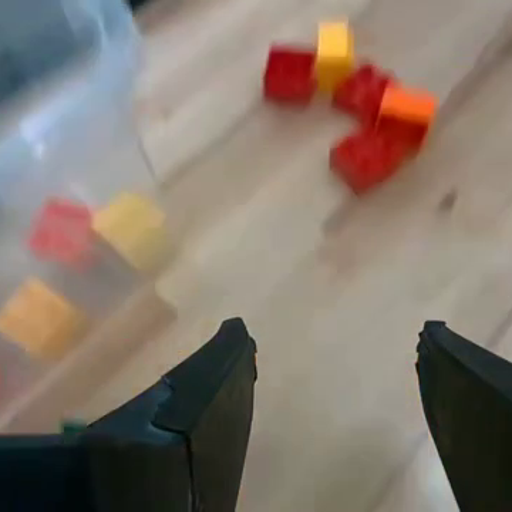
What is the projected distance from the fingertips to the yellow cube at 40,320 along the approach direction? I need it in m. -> 0.118m.
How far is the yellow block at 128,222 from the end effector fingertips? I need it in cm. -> 17.7cm.
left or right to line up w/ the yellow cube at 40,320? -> Left.
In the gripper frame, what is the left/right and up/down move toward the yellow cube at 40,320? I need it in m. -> 0.145m left, 0.057m down.
